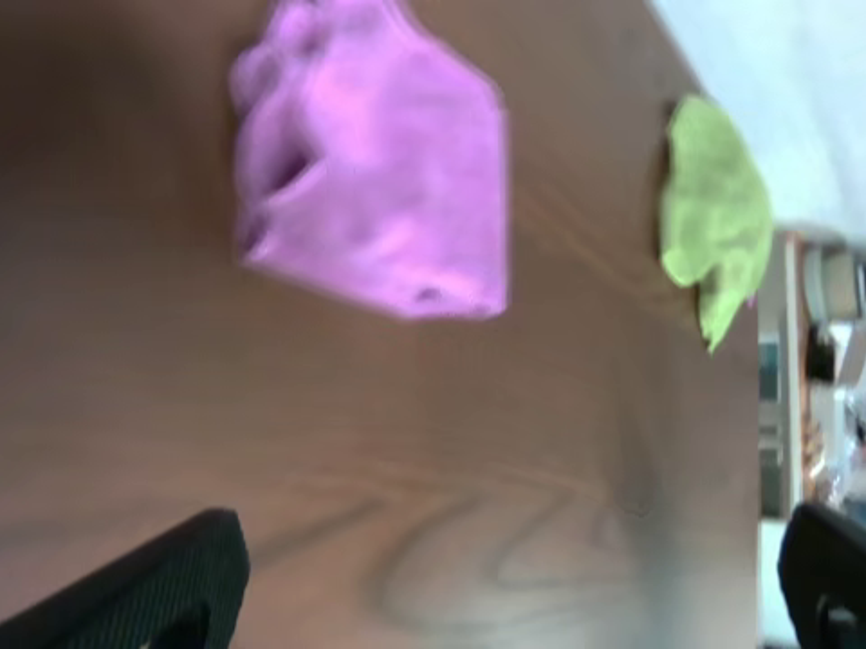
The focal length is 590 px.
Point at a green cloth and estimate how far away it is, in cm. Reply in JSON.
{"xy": [717, 204], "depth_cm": 65.3}
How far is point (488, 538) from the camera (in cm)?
36.4
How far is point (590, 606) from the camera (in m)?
0.47
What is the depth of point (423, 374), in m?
0.33
